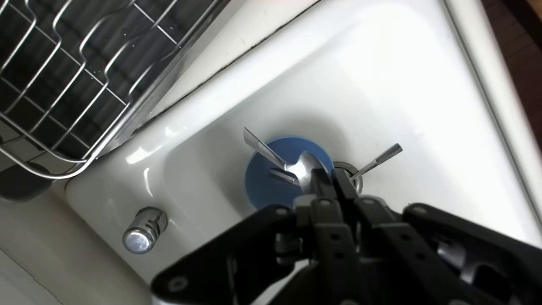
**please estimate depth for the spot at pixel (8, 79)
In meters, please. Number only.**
0.345

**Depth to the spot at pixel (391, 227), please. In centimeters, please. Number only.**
10.3

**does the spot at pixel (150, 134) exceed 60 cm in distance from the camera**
no

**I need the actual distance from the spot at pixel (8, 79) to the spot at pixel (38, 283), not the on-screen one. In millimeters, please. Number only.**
244

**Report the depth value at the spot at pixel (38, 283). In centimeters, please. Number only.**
38.2

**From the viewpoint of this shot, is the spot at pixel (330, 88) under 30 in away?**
yes

